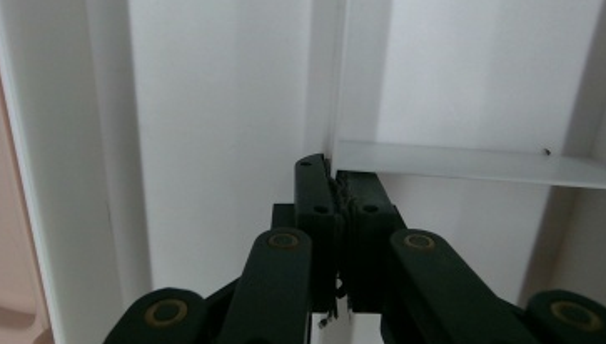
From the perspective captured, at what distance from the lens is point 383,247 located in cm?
8.1

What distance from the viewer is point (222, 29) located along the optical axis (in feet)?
0.469

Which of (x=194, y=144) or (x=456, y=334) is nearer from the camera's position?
(x=456, y=334)

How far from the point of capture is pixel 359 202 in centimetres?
8.4

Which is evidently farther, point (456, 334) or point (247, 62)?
point (247, 62)

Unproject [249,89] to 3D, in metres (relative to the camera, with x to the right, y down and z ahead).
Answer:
(-0.022, -0.034, 0.149)

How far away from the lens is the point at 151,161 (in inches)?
6.53

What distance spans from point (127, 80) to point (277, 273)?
0.416ft

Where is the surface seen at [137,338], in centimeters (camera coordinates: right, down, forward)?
(-2.4, 2.4, 5.2)

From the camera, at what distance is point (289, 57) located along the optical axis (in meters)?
0.149

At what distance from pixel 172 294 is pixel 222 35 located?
0.370 feet

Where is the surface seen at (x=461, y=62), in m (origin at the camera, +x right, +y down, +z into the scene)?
(0.063, -0.043, 0.142)

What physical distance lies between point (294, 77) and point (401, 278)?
101mm

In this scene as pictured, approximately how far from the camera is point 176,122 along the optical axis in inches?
6.23

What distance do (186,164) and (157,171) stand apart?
1.5cm

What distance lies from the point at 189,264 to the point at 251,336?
0.471 ft

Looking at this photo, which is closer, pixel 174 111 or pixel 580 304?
pixel 580 304

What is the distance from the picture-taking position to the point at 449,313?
5.5cm

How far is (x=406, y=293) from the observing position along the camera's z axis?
0.066 meters

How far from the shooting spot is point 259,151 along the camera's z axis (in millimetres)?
156

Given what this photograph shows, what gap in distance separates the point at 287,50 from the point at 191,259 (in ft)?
0.368
